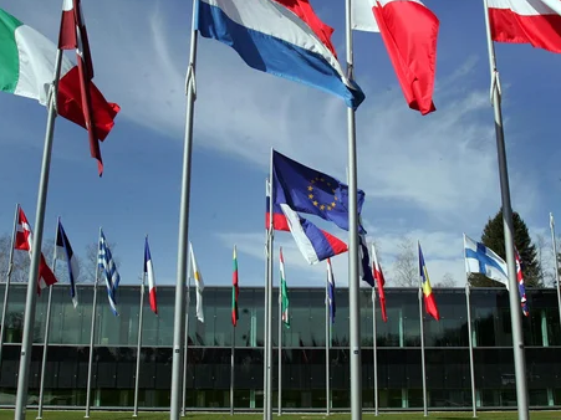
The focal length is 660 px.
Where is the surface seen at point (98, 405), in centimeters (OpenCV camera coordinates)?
(-1238, 1339, 4591)

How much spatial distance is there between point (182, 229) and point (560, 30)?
720 cm

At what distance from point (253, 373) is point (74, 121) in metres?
34.7

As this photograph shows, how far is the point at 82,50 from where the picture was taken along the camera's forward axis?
1310 cm

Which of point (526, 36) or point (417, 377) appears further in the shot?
point (417, 377)

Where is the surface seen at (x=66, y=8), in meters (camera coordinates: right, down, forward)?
(-4.17, -3.94, 13.05)

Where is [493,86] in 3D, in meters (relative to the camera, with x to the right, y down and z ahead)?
(3.75, -2.18, 11.55)

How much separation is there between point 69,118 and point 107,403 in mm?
36117

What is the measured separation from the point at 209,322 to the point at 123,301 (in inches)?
254

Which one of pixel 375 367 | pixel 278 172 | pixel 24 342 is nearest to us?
pixel 24 342

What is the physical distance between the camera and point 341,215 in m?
16.6

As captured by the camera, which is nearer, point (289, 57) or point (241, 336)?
point (289, 57)

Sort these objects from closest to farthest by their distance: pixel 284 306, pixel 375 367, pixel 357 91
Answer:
1. pixel 357 91
2. pixel 284 306
3. pixel 375 367

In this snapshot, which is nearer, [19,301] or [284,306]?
[284,306]

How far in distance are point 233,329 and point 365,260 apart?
766 inches

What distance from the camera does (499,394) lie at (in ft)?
151

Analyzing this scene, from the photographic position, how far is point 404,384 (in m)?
45.9

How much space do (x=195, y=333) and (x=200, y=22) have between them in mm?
38326

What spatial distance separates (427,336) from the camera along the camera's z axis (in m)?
46.6

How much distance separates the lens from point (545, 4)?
11.2m

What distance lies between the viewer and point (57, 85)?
13.2 meters

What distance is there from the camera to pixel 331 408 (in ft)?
148

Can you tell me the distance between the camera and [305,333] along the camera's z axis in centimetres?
4718
